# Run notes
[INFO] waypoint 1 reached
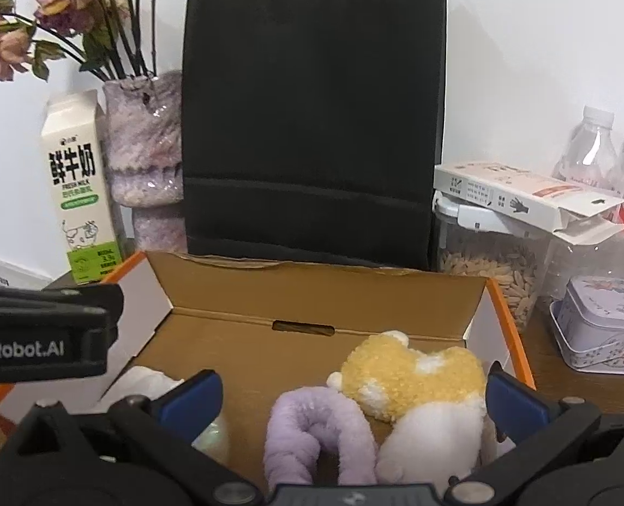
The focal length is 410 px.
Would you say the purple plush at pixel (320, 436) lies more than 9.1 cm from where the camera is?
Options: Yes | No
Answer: Yes
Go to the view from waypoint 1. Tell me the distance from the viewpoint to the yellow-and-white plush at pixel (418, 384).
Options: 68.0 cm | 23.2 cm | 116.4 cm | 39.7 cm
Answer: 23.2 cm
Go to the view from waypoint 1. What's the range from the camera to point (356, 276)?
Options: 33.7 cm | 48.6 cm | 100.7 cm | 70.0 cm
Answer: 33.7 cm
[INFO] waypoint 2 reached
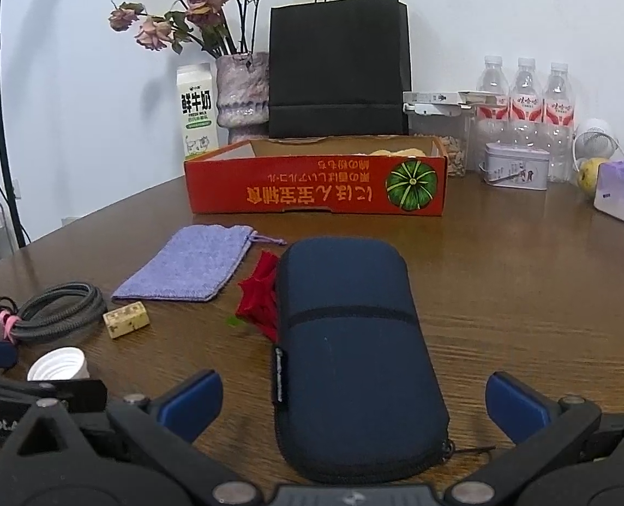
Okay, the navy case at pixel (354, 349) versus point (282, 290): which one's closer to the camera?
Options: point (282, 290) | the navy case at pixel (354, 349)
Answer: the navy case at pixel (354, 349)
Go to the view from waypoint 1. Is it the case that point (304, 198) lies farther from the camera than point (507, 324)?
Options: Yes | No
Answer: Yes
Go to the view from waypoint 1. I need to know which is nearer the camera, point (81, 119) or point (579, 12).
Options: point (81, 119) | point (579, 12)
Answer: point (579, 12)
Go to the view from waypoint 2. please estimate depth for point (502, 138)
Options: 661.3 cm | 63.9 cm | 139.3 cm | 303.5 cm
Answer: 63.9 cm
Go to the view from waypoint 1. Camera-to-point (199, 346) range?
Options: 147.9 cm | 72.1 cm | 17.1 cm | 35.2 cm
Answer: 35.2 cm
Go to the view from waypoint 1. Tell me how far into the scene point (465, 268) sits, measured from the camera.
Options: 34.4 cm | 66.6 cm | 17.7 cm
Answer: 34.4 cm
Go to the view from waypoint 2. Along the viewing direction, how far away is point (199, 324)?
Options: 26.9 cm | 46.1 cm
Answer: 26.9 cm
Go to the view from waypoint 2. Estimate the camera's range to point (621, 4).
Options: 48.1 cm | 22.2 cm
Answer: 48.1 cm
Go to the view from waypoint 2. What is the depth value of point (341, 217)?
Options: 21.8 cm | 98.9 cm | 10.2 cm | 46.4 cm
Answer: 46.4 cm
